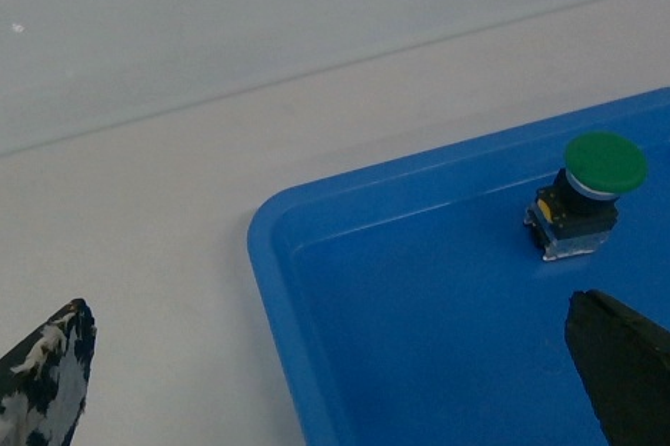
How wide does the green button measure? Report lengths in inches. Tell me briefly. That'd be about 1.6 inches.
